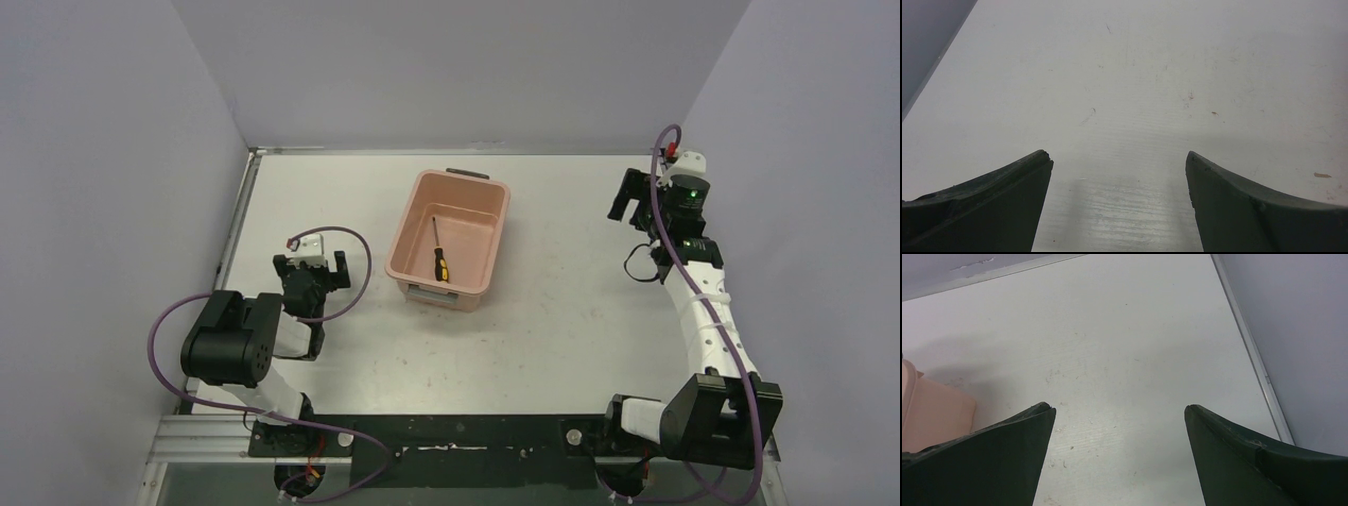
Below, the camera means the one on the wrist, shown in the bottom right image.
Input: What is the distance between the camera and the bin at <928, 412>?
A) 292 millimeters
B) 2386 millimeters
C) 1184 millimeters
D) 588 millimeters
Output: A)
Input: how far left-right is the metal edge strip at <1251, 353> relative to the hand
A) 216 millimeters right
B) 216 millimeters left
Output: A)
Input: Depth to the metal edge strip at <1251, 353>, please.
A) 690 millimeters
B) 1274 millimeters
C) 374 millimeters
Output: C)
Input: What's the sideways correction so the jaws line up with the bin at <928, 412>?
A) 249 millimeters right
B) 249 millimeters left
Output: B)
